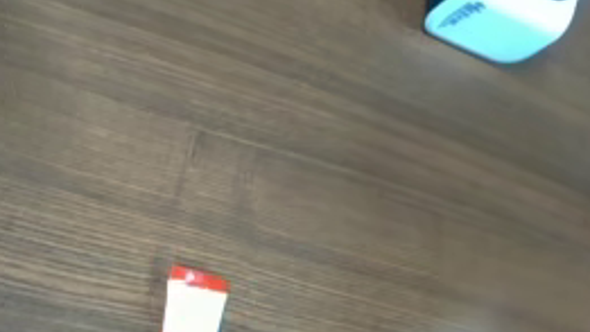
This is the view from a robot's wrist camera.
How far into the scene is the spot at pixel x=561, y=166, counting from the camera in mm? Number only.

528

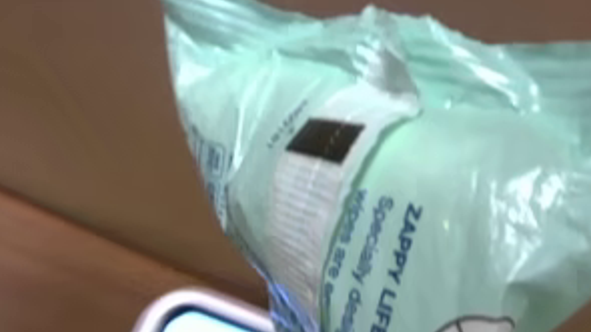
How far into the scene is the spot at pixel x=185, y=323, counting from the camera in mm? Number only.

345

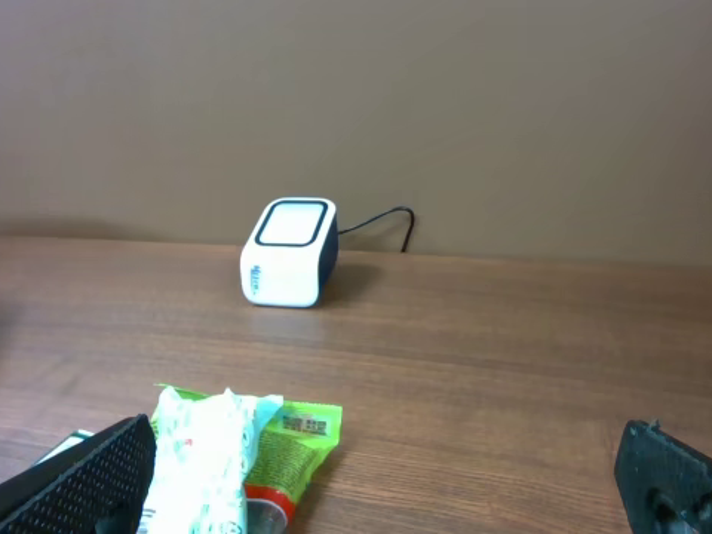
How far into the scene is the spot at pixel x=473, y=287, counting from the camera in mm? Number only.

540

